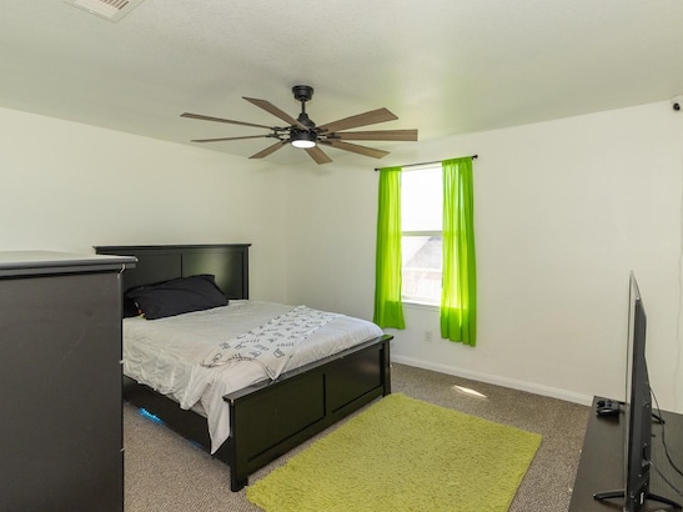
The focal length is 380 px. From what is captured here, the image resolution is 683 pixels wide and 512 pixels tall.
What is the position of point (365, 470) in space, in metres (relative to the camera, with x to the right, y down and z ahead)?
(0.15, 1.30, 2.28)

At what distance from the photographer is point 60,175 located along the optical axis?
11.2 feet

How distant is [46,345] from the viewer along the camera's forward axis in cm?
85

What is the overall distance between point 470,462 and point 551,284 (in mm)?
1745

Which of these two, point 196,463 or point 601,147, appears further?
point 601,147

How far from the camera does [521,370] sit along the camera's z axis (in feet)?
11.2

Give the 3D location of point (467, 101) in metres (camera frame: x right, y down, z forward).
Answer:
(0.97, -1.19, 2.83)

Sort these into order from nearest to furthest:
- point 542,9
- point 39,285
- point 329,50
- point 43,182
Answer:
point 39,285 → point 542,9 → point 329,50 → point 43,182

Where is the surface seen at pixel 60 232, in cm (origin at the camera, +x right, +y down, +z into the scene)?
(-246, -21, 343)

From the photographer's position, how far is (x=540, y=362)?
332cm

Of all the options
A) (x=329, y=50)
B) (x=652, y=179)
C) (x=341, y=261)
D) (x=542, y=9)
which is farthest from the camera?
(x=341, y=261)

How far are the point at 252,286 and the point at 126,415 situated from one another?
2.17 m

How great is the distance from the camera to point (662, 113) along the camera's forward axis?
106 inches

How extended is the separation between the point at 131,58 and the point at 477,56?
2.02m

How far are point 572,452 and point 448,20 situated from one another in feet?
8.79

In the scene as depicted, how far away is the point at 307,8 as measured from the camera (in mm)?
1725

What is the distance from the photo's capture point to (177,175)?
13.8 feet

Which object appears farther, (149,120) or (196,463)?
(149,120)

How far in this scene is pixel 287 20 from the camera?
1.83 m

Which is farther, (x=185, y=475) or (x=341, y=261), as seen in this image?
(x=341, y=261)

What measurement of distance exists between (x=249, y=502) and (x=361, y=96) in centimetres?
266

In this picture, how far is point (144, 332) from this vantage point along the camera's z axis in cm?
302

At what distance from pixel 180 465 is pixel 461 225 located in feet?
9.78
